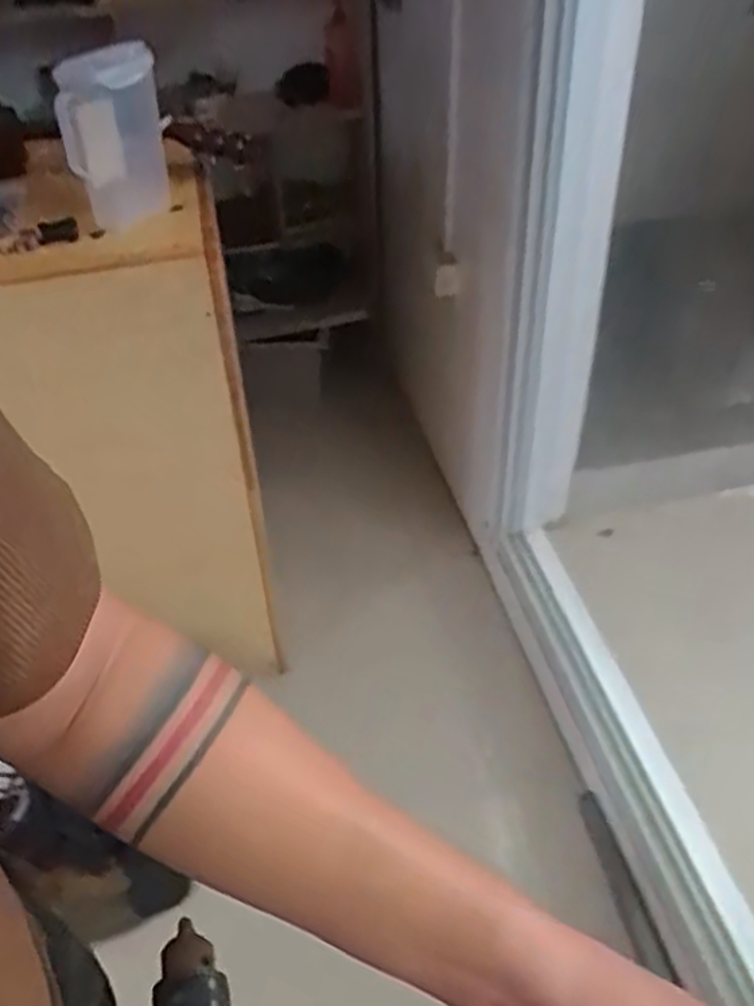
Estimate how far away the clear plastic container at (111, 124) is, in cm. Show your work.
Edges: (98, 48), (120, 231)
True size ≈ 25.3 cm
Size in pixels = √((120 − 98)² + (231 − 48)²) = 184 px
Focal length ≈ 870 px
Distance = focal length × true size / size in pixels = 870 × 25.3 / 184 = 119.6 cm
